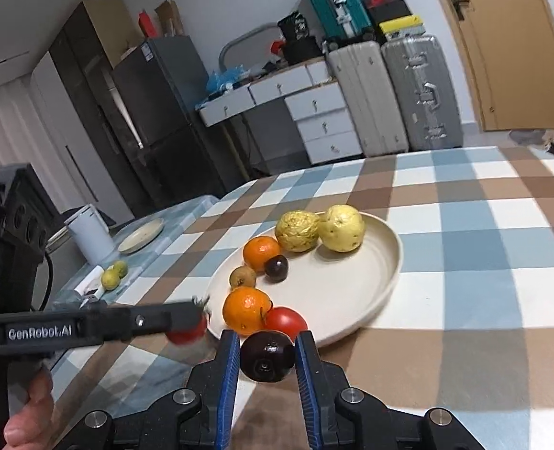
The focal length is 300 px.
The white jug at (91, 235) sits 101.1cm from the camera.
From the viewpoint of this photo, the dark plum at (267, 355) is 11.4cm away.
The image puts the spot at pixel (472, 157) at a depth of 40.5cm.
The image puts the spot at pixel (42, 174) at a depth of 261.4cm.
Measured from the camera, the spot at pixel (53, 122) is 255.7cm away.
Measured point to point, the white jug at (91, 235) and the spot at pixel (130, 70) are 161.9cm apart.
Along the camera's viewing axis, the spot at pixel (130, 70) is 189.6cm out.
